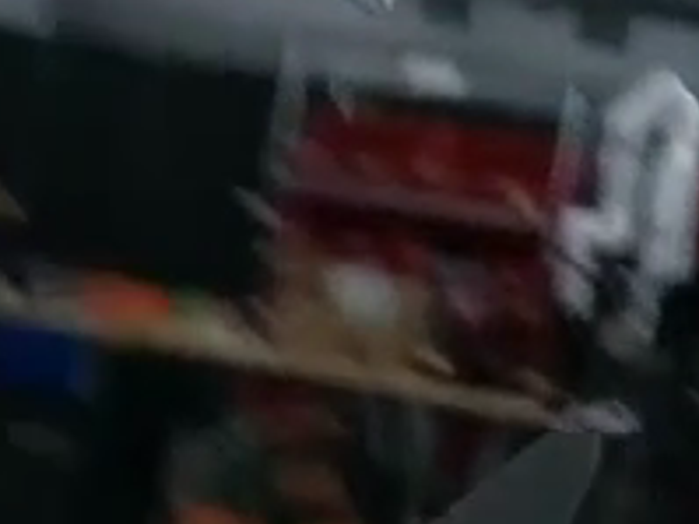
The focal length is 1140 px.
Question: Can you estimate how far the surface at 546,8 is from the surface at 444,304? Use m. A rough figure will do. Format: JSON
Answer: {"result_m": 1.63}

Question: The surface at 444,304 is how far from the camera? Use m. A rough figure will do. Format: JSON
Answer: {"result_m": 3.32}

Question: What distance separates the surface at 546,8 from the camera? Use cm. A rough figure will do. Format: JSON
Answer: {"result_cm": 442}

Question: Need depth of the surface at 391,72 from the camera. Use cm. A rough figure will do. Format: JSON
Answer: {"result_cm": 444}

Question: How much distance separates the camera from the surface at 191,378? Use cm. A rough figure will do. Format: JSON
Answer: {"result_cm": 342}

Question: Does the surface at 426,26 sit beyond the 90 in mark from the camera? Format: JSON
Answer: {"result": true}

